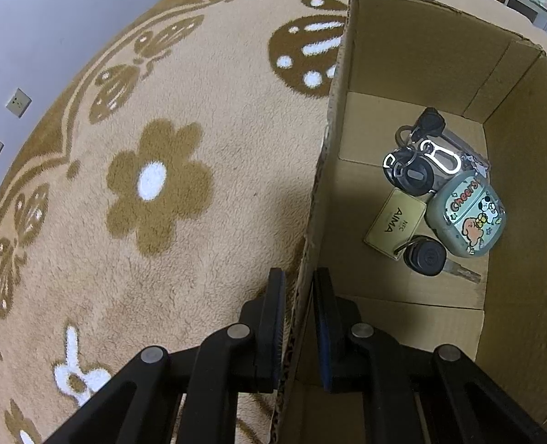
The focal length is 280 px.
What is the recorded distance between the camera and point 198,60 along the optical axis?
0.260 m

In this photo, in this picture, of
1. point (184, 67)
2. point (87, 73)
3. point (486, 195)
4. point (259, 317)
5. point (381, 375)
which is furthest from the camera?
point (87, 73)

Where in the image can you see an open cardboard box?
(330, 162)

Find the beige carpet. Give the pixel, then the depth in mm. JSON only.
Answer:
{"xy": [156, 189], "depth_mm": 224}

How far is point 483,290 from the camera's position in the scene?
0.544ft

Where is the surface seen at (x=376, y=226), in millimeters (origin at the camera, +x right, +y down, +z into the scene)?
(71, 4, 188)

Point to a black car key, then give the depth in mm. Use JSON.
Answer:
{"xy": [429, 257], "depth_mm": 173}

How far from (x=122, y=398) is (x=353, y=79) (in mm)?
242

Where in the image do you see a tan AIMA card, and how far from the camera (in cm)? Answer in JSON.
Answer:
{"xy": [397, 220], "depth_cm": 18.6}

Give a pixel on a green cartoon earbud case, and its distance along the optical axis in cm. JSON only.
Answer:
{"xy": [467, 220], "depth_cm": 15.5}

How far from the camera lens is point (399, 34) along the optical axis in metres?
0.142

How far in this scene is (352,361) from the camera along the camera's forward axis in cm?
7.1

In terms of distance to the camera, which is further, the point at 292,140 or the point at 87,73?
the point at 87,73

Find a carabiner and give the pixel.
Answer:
[456,169]

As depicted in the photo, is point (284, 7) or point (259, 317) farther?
point (284, 7)

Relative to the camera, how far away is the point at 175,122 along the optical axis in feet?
0.786

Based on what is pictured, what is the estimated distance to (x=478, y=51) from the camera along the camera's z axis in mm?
126

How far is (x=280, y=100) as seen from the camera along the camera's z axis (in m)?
0.226

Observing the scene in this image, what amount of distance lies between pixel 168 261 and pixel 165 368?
0.146 m

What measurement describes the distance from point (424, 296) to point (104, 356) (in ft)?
0.857

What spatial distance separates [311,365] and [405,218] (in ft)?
0.398

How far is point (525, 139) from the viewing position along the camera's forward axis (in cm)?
13.0

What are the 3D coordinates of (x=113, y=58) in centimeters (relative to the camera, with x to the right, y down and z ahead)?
(-24.0, -23.0, 31.1)
